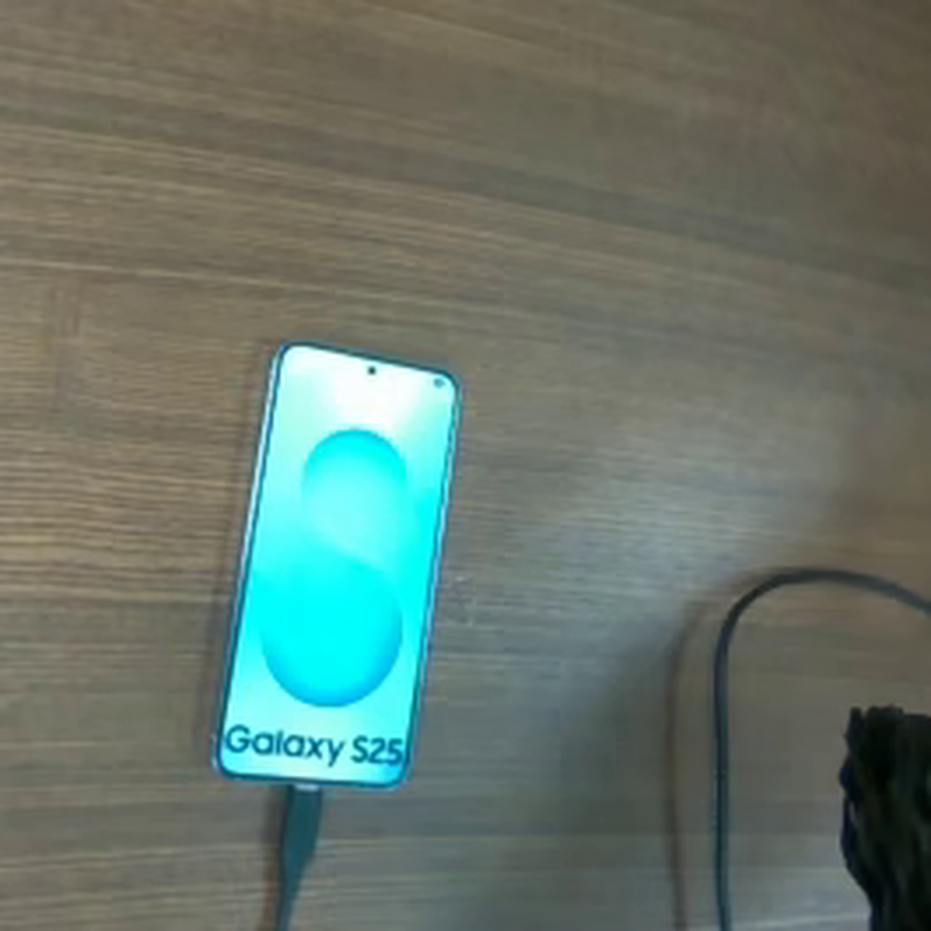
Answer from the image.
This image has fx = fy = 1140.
Operator: how wide would u say the phone is
Use centimetres. Reply in plain English.
Robot: Somewhere near 7.0 cm.
Operator: Estimate the physical length of the phone from the picture. Use centimetres. Reply in plain English.
Robot: Best guess, 14.6 cm.
Operator: What is the distance between the camera and the phone? Use centimetres. Reply in plain English.
Robot: Maybe 39.8 cm.
